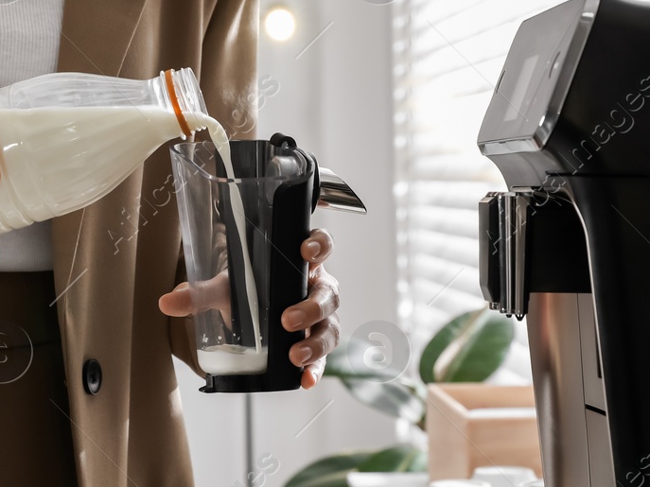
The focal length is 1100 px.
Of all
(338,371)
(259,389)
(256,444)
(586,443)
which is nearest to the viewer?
(586,443)

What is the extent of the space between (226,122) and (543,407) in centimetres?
45

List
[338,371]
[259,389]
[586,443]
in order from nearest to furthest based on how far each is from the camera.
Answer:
1. [586,443]
2. [259,389]
3. [338,371]

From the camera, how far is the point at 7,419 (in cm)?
86

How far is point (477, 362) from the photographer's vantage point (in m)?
1.86

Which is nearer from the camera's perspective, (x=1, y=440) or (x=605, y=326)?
(x=605, y=326)

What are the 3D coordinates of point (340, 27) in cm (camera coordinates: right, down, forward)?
(4, -57, 290)

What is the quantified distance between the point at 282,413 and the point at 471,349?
1155 millimetres

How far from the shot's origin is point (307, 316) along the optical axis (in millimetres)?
800

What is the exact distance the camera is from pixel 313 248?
785mm

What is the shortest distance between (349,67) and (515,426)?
1645 millimetres

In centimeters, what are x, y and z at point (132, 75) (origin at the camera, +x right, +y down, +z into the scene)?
(-17, -15, 93)

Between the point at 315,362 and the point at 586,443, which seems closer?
the point at 586,443

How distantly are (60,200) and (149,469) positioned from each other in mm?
313

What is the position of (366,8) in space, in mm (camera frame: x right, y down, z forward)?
(109, -622, 2900)

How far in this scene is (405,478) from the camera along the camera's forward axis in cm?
186

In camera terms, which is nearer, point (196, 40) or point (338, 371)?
point (196, 40)

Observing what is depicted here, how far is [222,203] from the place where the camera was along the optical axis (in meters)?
0.73

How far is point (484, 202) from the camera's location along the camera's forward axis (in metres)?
0.63

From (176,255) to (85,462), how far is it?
0.76ft

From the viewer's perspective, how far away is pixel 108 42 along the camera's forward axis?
0.89 m

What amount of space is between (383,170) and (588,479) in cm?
232

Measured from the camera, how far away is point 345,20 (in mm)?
2894
